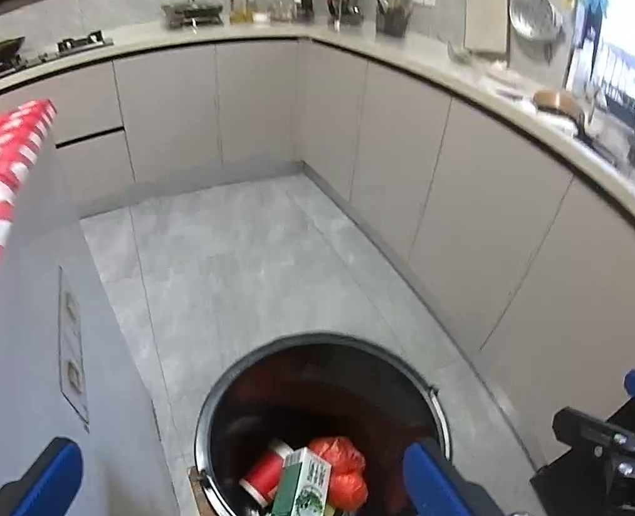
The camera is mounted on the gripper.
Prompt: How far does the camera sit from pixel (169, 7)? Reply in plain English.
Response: Judging by eye, pixel (169, 7) is 1.51 m from the camera.

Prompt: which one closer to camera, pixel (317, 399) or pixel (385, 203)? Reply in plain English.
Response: Of pixel (385, 203) and pixel (317, 399), the one nearer the lens is pixel (317, 399).

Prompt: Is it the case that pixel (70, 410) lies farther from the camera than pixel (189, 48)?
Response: no

